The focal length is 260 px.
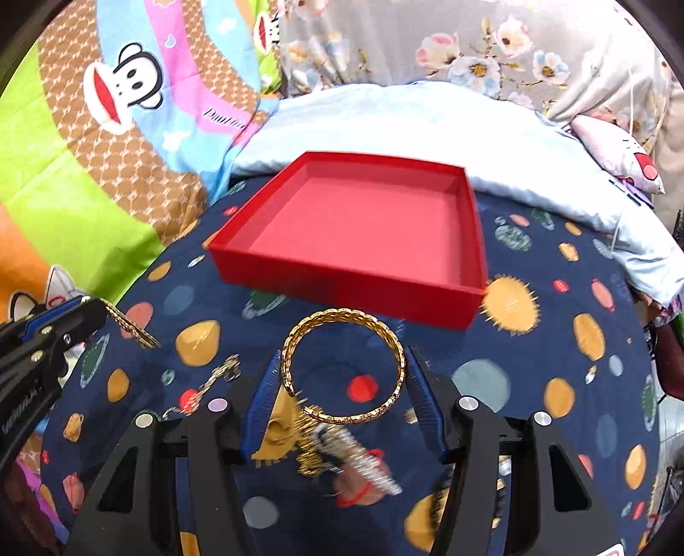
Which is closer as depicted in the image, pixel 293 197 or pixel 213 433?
pixel 213 433

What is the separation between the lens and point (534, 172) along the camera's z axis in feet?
1.212

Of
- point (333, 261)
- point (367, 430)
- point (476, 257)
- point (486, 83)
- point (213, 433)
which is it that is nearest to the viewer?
point (213, 433)

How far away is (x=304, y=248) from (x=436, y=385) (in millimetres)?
230

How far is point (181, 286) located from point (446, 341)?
0.279 meters

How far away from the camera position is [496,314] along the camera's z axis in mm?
215

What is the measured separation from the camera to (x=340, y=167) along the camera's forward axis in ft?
1.232

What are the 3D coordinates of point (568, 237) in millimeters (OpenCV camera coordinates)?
(345, -77, 293)

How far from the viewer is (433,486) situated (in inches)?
5.13

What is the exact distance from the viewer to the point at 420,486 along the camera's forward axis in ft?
0.432

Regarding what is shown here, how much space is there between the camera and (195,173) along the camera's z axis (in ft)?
1.201

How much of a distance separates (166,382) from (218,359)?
58 millimetres

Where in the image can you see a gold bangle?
[342,316]

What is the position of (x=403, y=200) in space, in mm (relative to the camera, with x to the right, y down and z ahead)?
(82, -120, 345)

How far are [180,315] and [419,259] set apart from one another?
25.4cm

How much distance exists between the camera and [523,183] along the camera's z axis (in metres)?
0.328

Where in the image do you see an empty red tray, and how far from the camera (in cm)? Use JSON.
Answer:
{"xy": [342, 274], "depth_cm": 19.9}

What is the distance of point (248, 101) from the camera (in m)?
0.521

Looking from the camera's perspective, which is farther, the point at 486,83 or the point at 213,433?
the point at 486,83
